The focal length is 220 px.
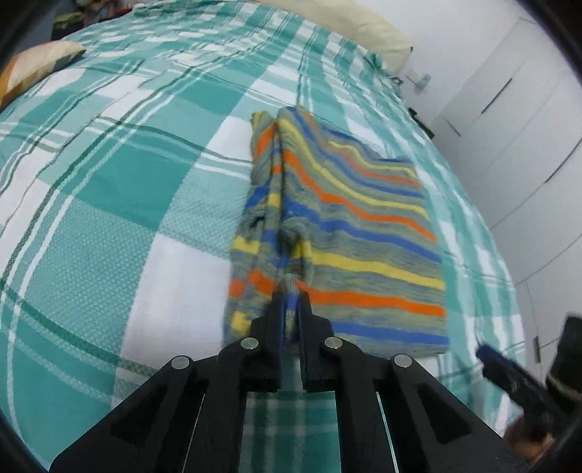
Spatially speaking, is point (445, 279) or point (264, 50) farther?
point (264, 50)

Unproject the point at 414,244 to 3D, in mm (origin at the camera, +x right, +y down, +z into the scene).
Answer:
(116, 3, 183)

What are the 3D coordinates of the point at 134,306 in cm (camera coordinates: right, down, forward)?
(-8.2, 3.5, 9.8)

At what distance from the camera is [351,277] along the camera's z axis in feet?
0.50

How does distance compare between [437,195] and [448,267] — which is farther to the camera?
[437,195]

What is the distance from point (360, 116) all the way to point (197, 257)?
49.3 centimetres

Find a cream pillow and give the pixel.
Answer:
(349,25)

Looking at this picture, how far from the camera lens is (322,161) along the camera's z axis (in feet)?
0.67

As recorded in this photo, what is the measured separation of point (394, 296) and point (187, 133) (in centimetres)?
23.0

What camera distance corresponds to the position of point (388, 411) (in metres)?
0.05

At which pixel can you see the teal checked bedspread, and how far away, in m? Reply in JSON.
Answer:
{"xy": [109, 189], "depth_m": 0.119}

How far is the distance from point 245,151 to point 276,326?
169 millimetres

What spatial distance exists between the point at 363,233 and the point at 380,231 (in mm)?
19

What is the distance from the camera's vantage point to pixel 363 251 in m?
0.16

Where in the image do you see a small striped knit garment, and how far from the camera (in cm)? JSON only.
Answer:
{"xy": [356, 225], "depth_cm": 17.4}

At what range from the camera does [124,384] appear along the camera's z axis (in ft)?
0.24

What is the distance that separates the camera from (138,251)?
0.372 ft

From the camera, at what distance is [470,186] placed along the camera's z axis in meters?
1.16

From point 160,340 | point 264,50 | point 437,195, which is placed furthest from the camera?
point 264,50

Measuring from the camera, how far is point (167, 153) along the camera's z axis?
15.9 centimetres
